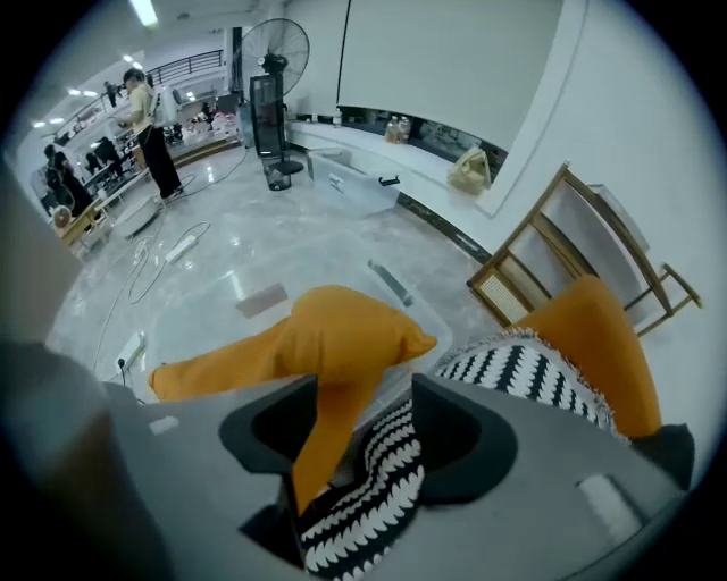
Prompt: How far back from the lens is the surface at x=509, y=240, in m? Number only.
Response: 0.554

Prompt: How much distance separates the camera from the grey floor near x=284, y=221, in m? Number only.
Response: 0.951

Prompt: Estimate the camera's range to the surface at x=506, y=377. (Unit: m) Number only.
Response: 0.234

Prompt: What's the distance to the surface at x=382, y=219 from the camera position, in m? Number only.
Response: 1.061

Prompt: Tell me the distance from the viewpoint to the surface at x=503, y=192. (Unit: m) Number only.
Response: 0.639

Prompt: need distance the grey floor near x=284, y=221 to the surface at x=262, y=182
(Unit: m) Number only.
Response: 0.779

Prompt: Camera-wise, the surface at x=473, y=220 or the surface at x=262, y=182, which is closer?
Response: surface at x=473, y=220

